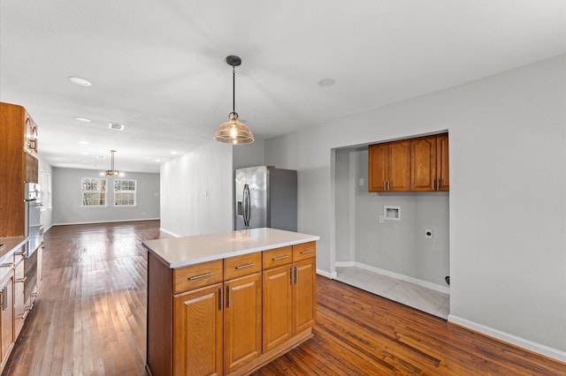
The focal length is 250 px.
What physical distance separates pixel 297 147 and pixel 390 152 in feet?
5.68

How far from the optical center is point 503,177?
2.50m

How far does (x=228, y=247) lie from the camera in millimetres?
2012

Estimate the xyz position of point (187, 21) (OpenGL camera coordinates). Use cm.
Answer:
(-68, 118, -178)

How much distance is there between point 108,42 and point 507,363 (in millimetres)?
4255

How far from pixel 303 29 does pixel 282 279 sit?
2026 millimetres

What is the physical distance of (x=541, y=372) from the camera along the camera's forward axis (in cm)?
203

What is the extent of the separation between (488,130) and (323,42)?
77.6 inches

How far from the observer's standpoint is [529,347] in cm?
230

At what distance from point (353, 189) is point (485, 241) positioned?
7.43ft

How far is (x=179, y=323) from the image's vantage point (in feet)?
5.29

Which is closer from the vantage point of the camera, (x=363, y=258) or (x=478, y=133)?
(x=478, y=133)

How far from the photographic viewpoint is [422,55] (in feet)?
7.31

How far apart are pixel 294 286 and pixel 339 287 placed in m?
1.74

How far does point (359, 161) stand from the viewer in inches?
181

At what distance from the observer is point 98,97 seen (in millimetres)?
3150

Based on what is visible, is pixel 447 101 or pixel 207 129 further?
pixel 207 129

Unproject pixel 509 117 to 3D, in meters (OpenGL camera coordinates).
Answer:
(2.24, 0.69, -2.47)

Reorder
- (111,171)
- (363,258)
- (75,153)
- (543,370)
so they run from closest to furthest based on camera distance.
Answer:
(543,370)
(363,258)
(75,153)
(111,171)

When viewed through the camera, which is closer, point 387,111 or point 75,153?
point 387,111

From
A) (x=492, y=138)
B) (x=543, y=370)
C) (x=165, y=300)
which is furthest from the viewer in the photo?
(x=492, y=138)

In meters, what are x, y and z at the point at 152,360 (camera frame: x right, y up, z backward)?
(-1.00, -1.32, -1.91)

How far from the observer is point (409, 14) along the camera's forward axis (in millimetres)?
1717
